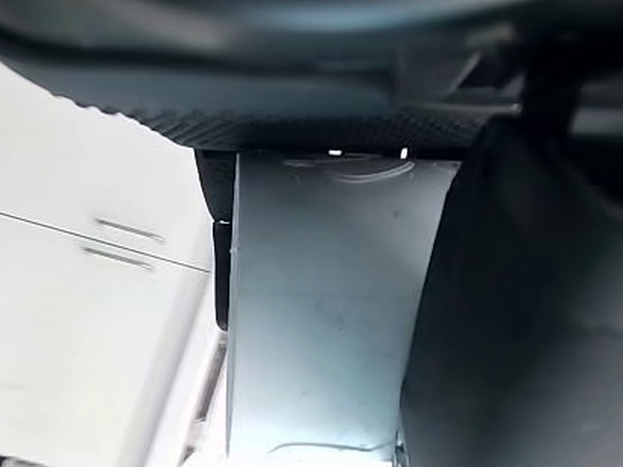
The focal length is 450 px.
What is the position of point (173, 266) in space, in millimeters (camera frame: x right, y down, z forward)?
(-278, 69, 920)

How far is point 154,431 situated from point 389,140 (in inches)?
34.57

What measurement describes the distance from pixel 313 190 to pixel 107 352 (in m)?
0.899

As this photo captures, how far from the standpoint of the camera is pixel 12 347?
842 mm

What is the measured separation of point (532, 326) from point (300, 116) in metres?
0.040

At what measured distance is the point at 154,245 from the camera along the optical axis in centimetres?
92.6

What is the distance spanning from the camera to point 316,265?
84mm

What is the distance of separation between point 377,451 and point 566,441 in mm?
41

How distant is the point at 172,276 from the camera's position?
0.913 meters

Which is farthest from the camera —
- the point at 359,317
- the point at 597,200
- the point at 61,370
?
the point at 61,370

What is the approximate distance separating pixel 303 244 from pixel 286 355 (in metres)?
0.022

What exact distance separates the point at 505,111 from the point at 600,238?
0.83 inches

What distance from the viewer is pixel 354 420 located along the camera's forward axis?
0.083m

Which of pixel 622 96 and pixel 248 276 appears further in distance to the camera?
pixel 248 276

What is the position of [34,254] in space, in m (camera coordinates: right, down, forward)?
(-0.543, 0.043, 0.892)

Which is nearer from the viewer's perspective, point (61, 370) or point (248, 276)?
point (248, 276)

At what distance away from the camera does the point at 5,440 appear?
797 millimetres

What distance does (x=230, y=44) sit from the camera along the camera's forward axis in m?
0.048

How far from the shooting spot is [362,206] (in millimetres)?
85

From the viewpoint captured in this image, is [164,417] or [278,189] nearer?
[278,189]

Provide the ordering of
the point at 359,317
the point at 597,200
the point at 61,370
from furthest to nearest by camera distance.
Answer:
the point at 61,370
the point at 359,317
the point at 597,200

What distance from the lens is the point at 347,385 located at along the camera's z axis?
3.27 inches

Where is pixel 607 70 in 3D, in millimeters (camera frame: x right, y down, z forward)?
(28, -15, 44)
